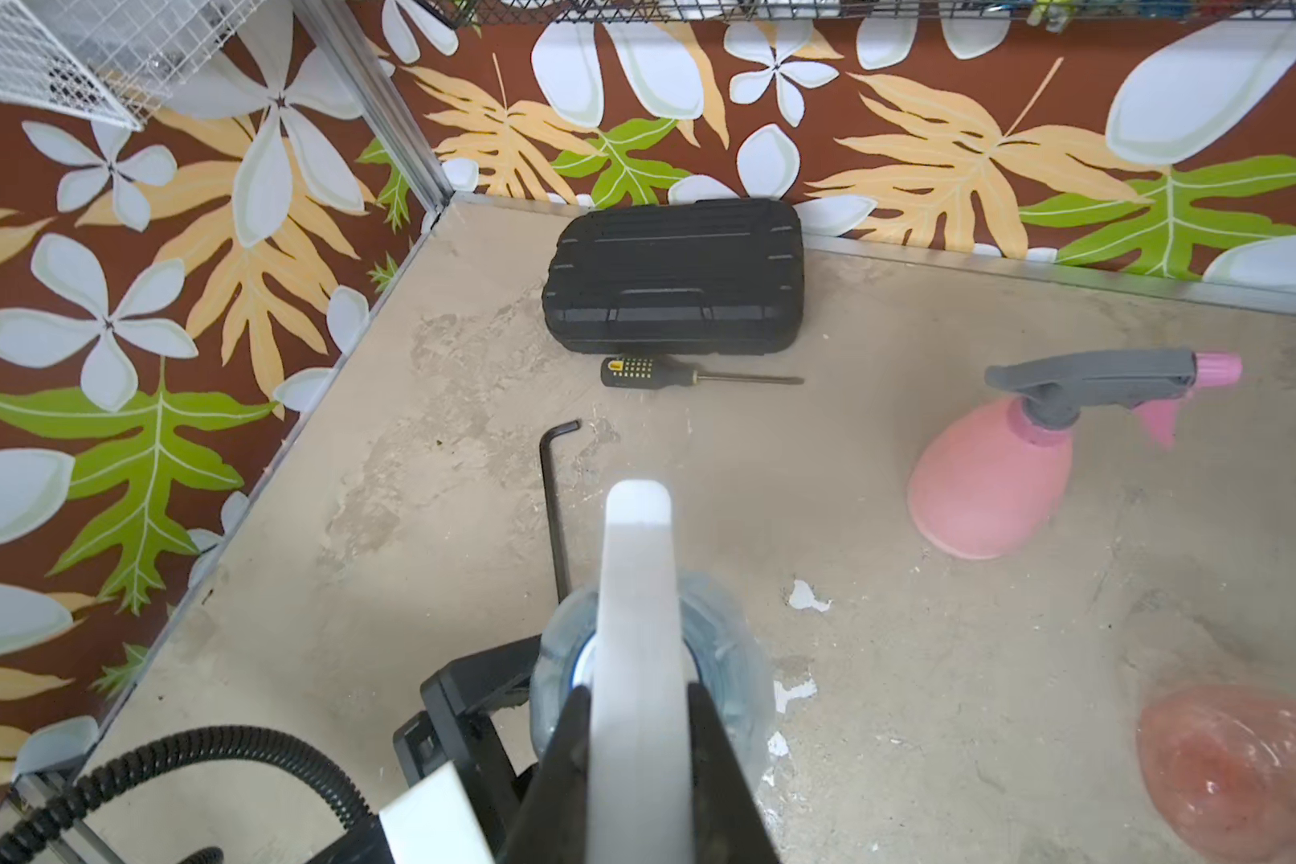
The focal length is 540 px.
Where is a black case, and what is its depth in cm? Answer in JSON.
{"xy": [664, 277], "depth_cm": 50.4}
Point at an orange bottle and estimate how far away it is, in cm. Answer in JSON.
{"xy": [1270, 793], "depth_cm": 30.9}
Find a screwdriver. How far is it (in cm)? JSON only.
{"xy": [627, 371], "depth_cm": 52.0}
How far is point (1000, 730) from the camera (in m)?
0.356
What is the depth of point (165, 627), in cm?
58.6
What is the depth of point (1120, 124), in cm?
40.7
